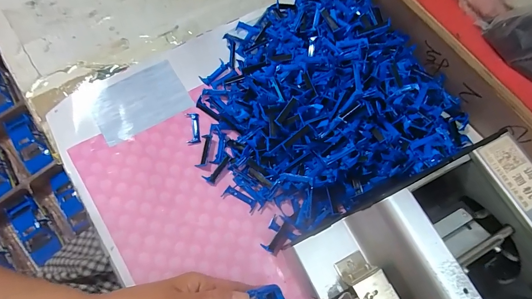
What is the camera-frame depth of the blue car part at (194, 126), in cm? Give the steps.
Edges: (192, 113), (194, 144)
True size parallel to the image plane ~ 3.8 cm
Size in the image = sqrt((194 - 192)**2 + (144 - 113)**2) = 31 px
Focal length ~ 300 px
Depth = focal length * true size / size in the image = 300 * 3.8 / 31 = 36.8 cm
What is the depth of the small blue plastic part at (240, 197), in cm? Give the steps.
Edges: (225, 189), (255, 208)
True size parallel to the image plane ~ 4.0 cm
Size in the image = sqrt((255 - 225)**2 + (208 - 189)**2) = 36 px
Depth = focal length * true size / size in the image = 300 * 4.0 / 36 = 33.3 cm
